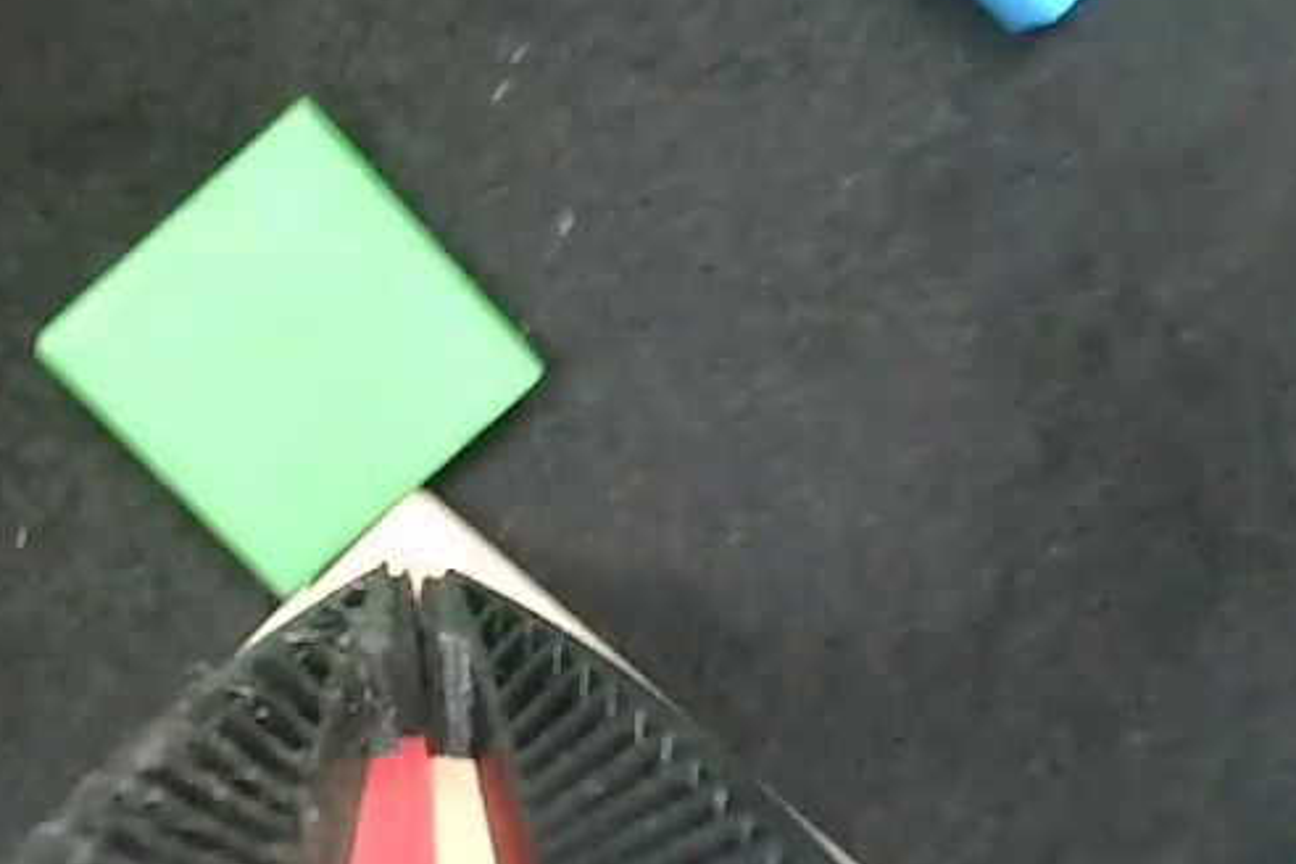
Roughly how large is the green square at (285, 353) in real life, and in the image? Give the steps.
Real span ≈ 3.7 cm
Opposite edges: (167, 219), (408, 492)
Span in pixels = √((408 - 167)² + (492 - 219)²) = 364 px
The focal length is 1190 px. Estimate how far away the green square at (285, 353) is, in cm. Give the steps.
Distance = focal length · real span / span in pixels = 1190 · 3.7 / 364 = 12.1 cm
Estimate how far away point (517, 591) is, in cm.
13.5
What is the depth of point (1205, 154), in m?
0.137
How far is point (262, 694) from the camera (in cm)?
10.6
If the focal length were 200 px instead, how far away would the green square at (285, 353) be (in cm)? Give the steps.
Distance = focal length · real span / span in pixels = 200 · 3.7 / 364 = 2.0 cm
